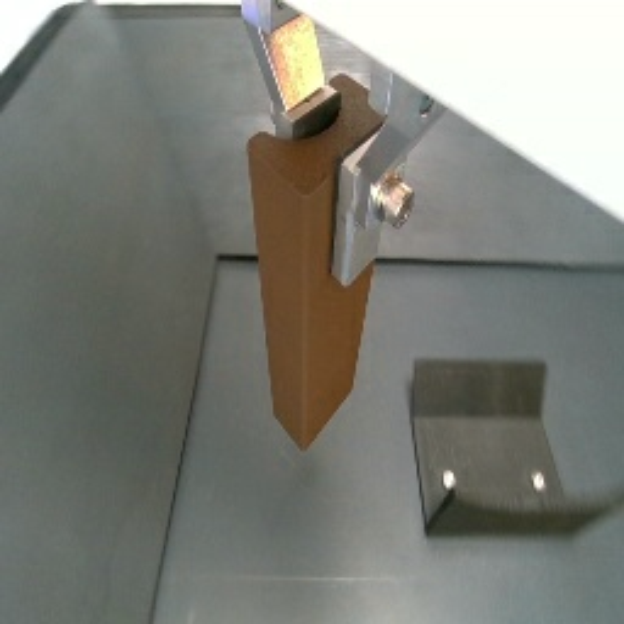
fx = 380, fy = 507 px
Query: What's the distance from my viewpoint to the point at (566, 415)?
Options: 35.7 cm | 23.6 cm
Result: 35.7 cm
Query: Depth estimate for the point at (549, 517), please.
Options: 27.5 cm | 123.5 cm | 74.8 cm | 45.3 cm
Result: 27.5 cm
Query: What is the depth separation between the point at (354, 113) and the point at (152, 293), the farther of the two?
Options: 21.2 cm | 14.8 cm
Result: 21.2 cm
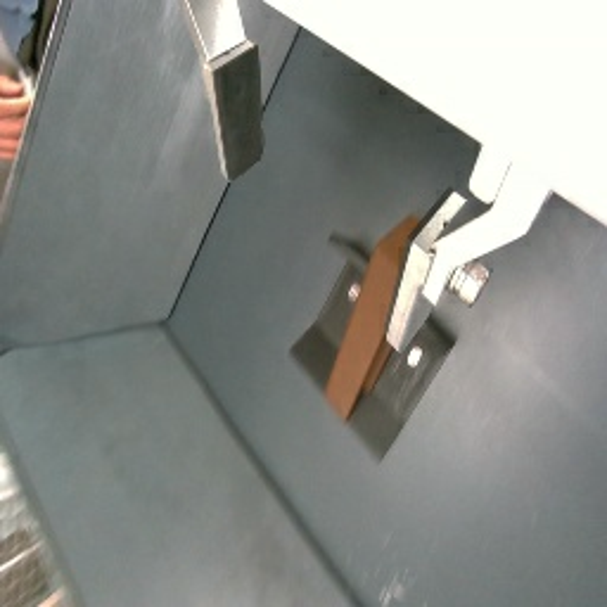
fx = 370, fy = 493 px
Query: What's the distance from my viewpoint to the point at (60, 404)?
Options: 45.3 cm | 29.9 cm
Result: 45.3 cm
Query: Depth estimate for the point at (252, 416), please.
Options: 19.7 cm | 29.7 cm | 44.7 cm
Result: 44.7 cm
Query: What is the depth separation between the point at (480, 409) and the point at (207, 233), the farther of the two?
Options: 14.6 cm | 22.1 cm
Result: 14.6 cm
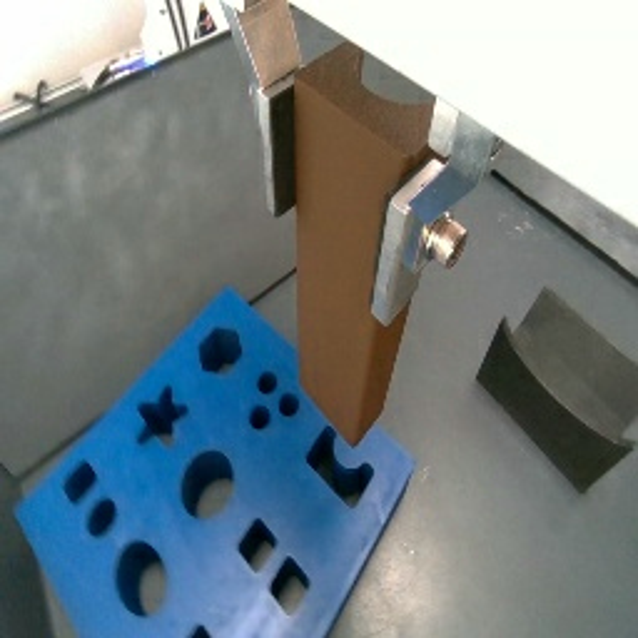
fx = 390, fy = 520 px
Query: What's the distance from my viewpoint to the point at (509, 262)?
Options: 373.2 cm | 48.4 cm | 95.7 cm | 189.0 cm
Result: 48.4 cm
Query: Depth estimate for the point at (198, 529), please.
Options: 29.8 cm | 65.4 cm
Result: 29.8 cm
Query: What is the depth separation between the point at (601, 419) and the point at (447, 292), the farther of the two?
Options: 16.9 cm | 8.8 cm
Result: 8.8 cm
